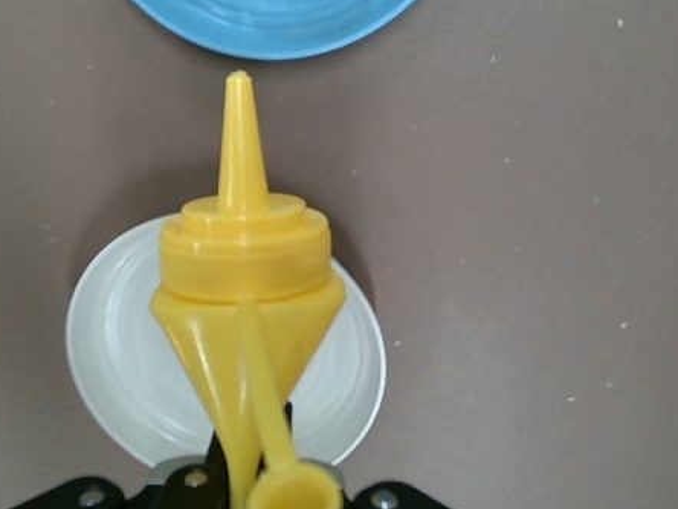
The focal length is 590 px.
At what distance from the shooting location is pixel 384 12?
282 millimetres

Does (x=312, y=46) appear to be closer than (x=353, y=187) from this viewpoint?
Yes

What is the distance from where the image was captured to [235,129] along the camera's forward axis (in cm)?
13.7

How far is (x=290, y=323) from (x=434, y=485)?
333mm

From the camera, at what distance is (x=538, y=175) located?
0.34 metres

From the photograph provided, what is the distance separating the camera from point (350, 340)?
370mm

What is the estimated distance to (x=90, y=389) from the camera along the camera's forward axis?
385 mm

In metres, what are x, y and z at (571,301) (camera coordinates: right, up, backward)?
(0.139, -0.028, -0.365)

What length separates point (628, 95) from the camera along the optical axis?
317mm

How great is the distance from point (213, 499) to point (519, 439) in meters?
0.33

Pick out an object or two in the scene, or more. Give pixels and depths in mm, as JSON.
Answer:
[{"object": "yellow bottle", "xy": [246, 295], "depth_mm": 132}, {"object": "blue plate", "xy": [280, 12], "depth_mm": 299}, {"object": "beige plate", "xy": [119, 372], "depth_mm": 392}]

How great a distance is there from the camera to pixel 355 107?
0.33 m

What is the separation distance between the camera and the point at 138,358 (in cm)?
39.0

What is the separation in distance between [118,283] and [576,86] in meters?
0.29

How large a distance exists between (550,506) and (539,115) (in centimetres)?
27.1

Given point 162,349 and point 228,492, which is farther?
point 162,349

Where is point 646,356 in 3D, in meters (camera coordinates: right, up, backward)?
(0.188, -0.062, -0.377)

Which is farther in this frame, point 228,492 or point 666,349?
point 666,349
